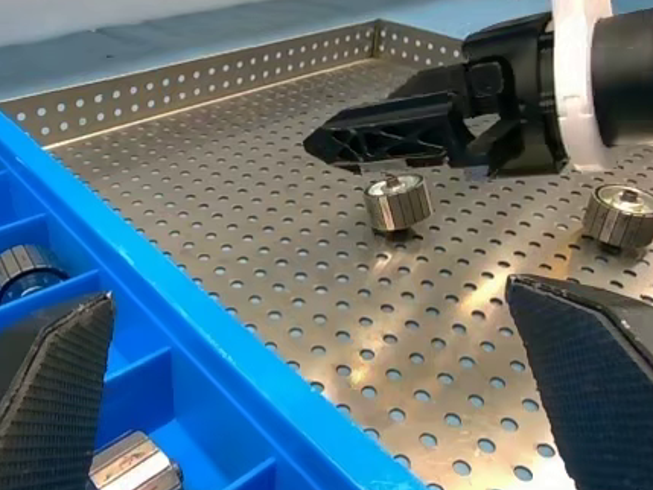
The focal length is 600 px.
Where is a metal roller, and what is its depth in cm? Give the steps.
Pixel: (396, 201)
Edge pixels: (367, 210), (427, 196)
Span in pixels = √((427 − 367)² + (210 − 196)²) = 62 px
Real span ≈ 3.5 cm
Depth = focal length × real span ÷ span in pixels = 600 × 3.5 ÷ 62 = 33.9 cm
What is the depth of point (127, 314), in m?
0.226
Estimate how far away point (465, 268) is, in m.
0.312
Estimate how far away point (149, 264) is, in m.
0.209
